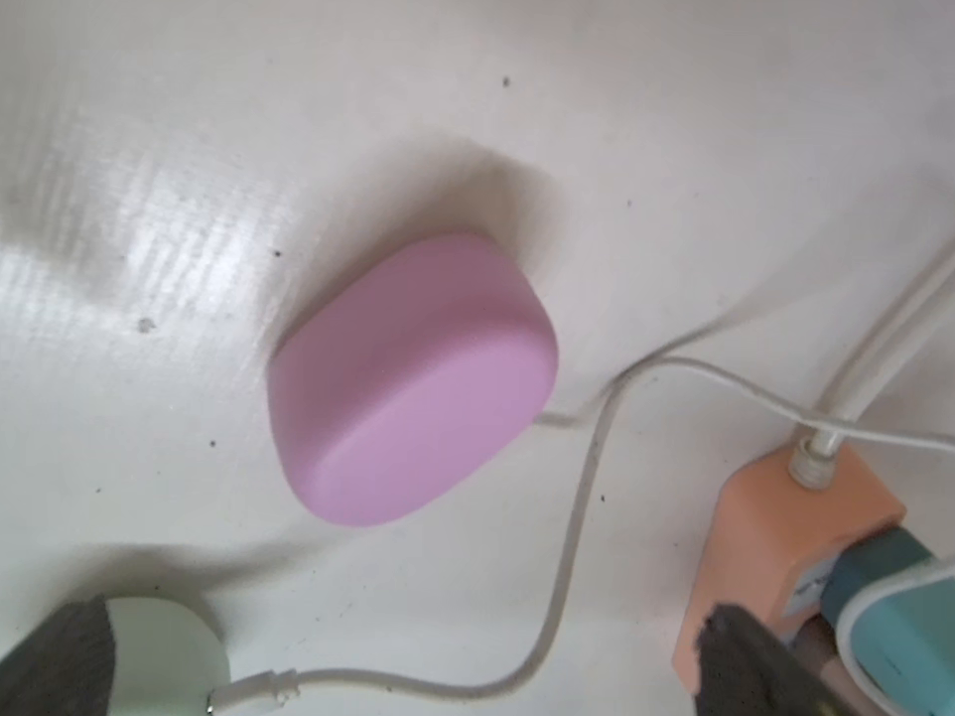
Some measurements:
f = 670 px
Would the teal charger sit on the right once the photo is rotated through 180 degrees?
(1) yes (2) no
(2)
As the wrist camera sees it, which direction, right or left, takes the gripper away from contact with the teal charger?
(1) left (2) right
(1)
